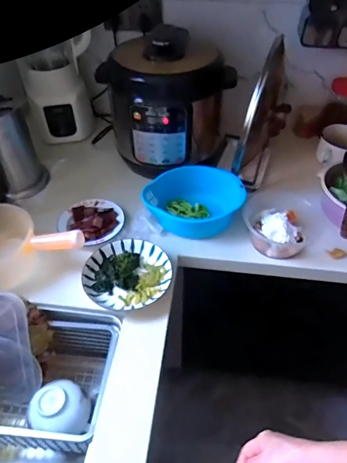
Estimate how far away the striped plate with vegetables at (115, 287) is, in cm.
75.2
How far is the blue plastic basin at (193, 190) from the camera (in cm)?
86.6
